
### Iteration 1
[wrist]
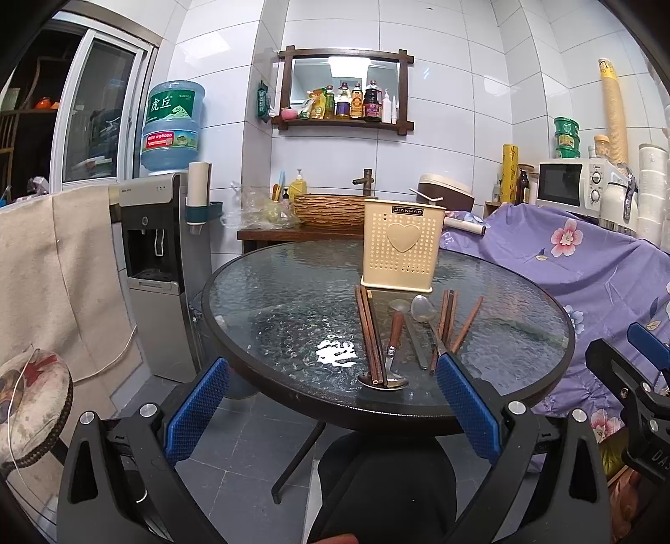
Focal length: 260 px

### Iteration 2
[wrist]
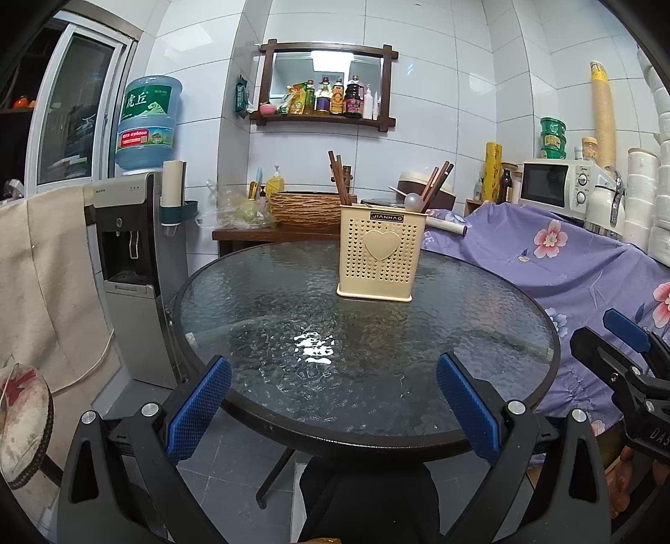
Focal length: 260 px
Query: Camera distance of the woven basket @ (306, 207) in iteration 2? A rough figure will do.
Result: ~95 centimeters
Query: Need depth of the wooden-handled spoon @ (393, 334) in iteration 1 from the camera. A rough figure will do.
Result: ~30 centimeters
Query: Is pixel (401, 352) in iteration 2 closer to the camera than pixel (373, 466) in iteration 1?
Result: no
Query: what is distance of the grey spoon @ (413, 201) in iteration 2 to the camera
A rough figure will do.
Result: ~40 centimeters
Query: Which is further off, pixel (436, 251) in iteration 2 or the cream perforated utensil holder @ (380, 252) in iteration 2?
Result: pixel (436, 251) in iteration 2
